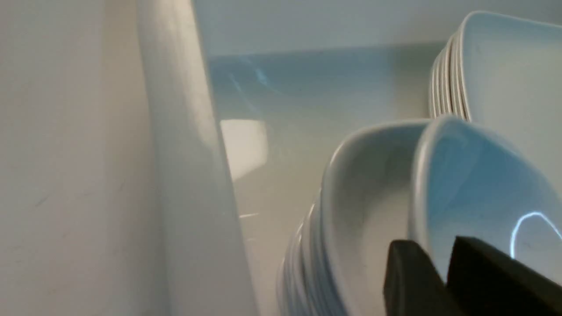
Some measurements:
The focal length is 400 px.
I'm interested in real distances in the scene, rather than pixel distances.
- the spot at <46, 41> ↔ the spot at <126, 284> distance: 23.4 centimetres.
- depth reading for the spot at <279, 227>: 31.0 centimetres.
- farther target (the spot at <274, 19>, the spot at <545, 127>): The spot at <274, 19>.
- the spot at <139, 38> camera distance: 34.3 centimetres.
- the spot at <139, 38> ↔ the spot at <545, 127> distance: 34.6 centimetres.
- 3D dist the spot at <279, 227> to the spot at <302, 143>: 8.0 centimetres.
